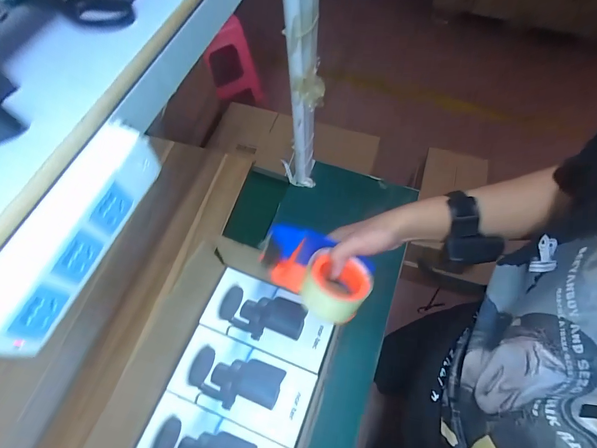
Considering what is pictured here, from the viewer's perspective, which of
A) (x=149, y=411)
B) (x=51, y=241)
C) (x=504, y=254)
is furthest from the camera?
(x=149, y=411)

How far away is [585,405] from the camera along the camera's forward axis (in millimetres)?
214

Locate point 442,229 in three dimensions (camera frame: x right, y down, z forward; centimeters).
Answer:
(18.6, 0.6, 43.0)

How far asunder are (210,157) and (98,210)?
71.3 centimetres

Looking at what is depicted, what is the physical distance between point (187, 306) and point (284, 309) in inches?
7.21

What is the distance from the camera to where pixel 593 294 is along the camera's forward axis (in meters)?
0.256

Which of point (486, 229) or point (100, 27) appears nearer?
point (100, 27)

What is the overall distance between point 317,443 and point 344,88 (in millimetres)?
1517

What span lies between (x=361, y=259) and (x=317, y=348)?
0.782 ft

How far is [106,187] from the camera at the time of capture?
247 millimetres

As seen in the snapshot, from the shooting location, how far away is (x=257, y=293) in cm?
62.5

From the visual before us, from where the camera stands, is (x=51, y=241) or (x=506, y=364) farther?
(x=506, y=364)

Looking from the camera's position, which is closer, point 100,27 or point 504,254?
point 100,27

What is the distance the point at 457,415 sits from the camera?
0.409 metres

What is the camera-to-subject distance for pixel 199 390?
1.821 ft

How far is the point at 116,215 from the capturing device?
266 mm

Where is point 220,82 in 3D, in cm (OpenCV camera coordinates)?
(-40.2, -72.9, 170.8)

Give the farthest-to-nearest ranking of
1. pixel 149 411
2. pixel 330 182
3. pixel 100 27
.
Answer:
pixel 330 182
pixel 149 411
pixel 100 27

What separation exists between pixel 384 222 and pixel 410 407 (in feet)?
1.187

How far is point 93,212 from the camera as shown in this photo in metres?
0.245

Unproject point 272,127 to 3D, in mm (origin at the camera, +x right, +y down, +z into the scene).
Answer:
(-119, -444, 1529)

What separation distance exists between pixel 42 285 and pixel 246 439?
444mm

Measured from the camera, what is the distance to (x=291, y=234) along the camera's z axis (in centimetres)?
42.0
